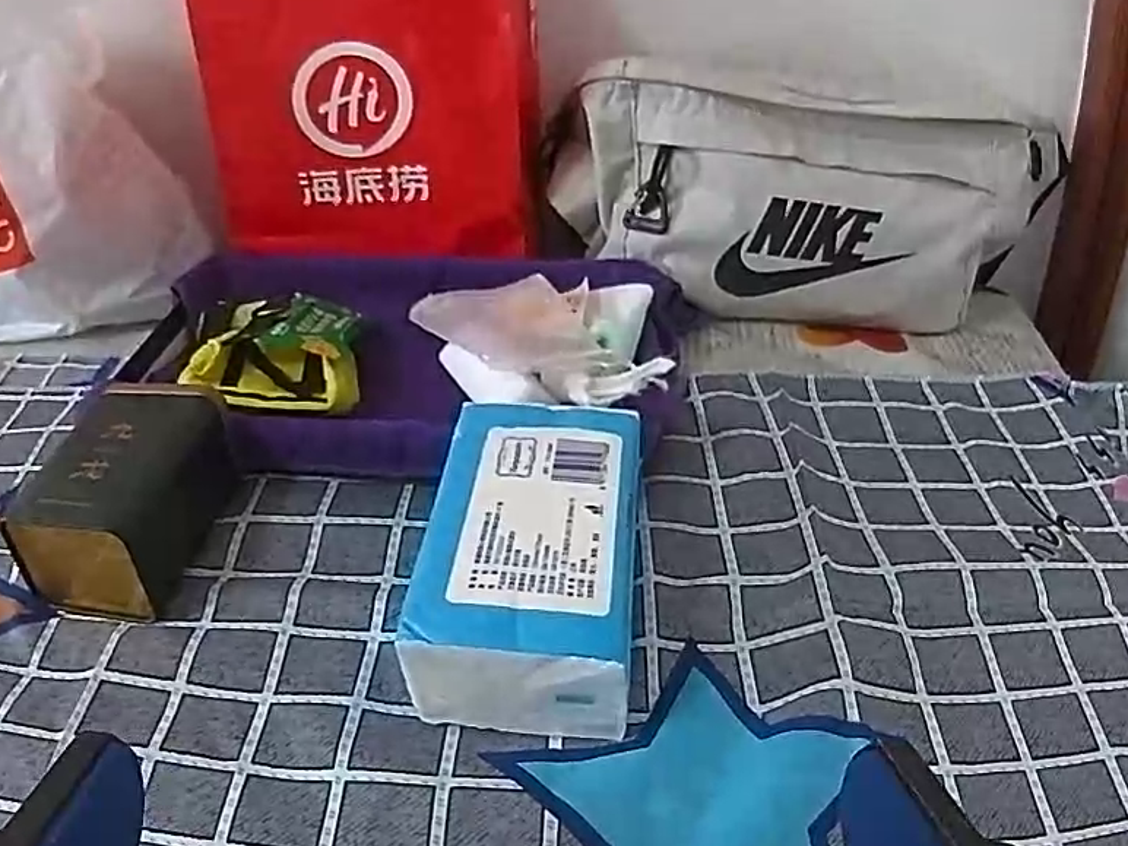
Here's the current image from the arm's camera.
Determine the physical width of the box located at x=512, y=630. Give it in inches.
3.5 in
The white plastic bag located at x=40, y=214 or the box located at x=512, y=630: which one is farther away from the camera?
The white plastic bag
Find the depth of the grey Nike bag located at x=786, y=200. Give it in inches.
22.2 in
